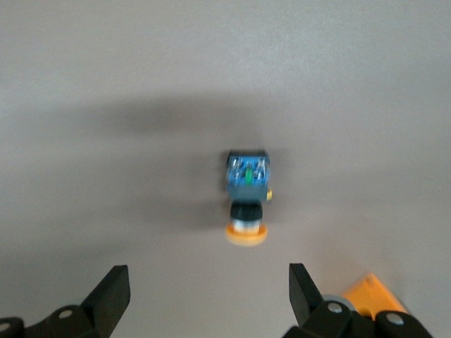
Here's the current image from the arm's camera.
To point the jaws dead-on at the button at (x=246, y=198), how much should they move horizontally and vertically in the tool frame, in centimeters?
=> It's 2.8 cm right and 2.8 cm up.
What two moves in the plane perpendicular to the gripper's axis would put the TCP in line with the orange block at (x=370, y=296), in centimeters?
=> Move 15.3 cm right and 7.7 cm down.
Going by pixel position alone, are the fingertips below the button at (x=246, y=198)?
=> Yes.
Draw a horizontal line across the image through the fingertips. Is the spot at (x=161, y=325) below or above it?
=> The spot at (x=161, y=325) appears below the fingertips in the image.
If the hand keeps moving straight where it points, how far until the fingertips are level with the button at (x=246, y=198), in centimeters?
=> Something like 7.0 cm.
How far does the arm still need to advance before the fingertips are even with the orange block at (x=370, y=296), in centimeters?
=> About 9.3 cm, forward only.
